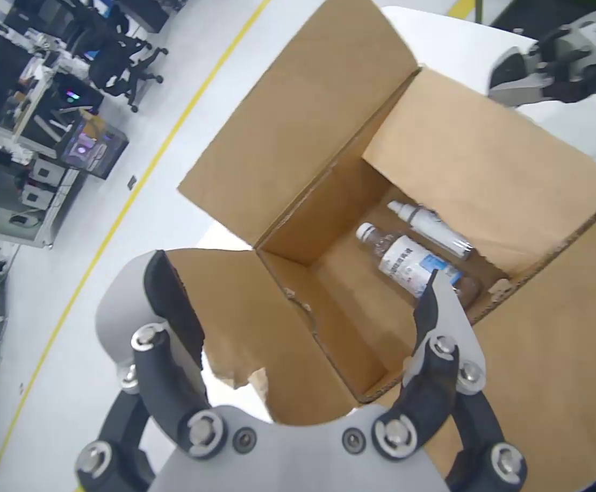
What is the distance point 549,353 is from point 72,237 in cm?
353.3

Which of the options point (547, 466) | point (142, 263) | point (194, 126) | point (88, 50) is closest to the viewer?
point (142, 263)

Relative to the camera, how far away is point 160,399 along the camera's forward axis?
64 mm

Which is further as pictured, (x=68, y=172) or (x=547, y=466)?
(x=68, y=172)

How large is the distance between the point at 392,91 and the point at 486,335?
0.29 metres

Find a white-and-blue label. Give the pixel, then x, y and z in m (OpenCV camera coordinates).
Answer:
(406, 261), at (0.151, 0.022, 0.356)

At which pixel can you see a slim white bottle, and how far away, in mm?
[427,225], 364 mm

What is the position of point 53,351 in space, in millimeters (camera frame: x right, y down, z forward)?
(-2327, 998, 2280)

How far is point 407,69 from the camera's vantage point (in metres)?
0.30

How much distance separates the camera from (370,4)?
26.7 cm

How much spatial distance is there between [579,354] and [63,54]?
14.444 feet

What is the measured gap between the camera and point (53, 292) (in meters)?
2.58

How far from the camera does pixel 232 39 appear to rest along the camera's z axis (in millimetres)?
2017

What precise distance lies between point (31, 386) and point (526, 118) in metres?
3.98

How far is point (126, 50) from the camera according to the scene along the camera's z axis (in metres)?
2.38

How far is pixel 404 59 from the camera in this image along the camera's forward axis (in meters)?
0.30

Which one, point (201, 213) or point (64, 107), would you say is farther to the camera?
point (64, 107)

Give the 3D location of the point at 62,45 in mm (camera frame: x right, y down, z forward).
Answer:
(-2565, -2180, 2636)

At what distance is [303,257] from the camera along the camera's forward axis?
434 millimetres
